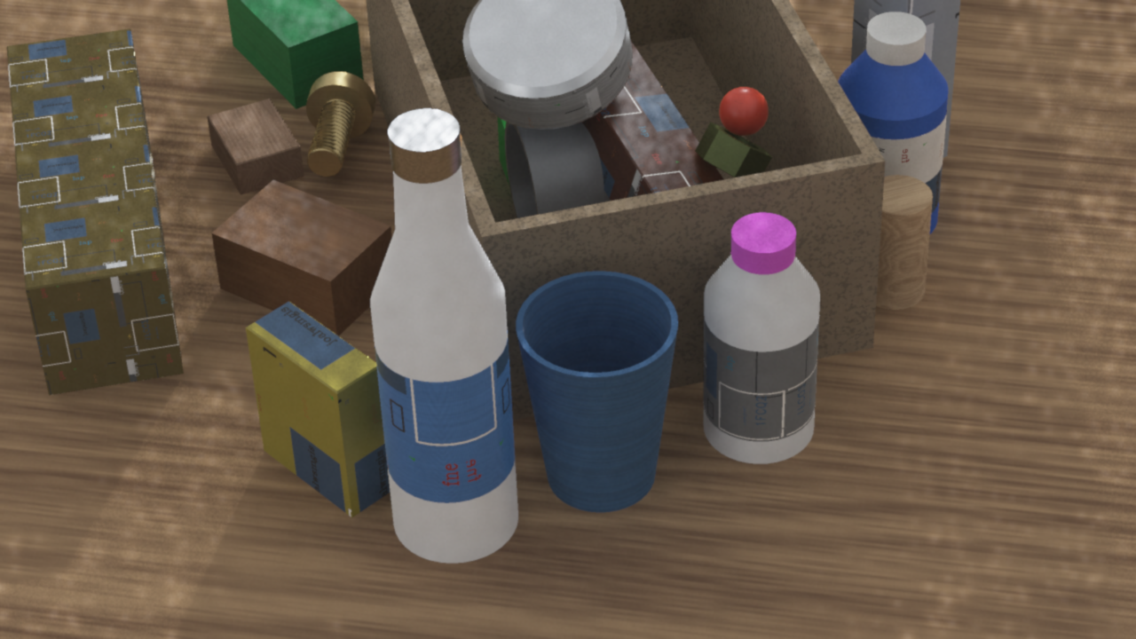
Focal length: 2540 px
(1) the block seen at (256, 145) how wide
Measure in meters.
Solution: 0.04 metres
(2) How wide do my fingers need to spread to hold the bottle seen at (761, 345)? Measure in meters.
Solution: 0.05 metres
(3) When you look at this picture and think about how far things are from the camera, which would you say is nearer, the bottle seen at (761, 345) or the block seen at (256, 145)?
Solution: The bottle
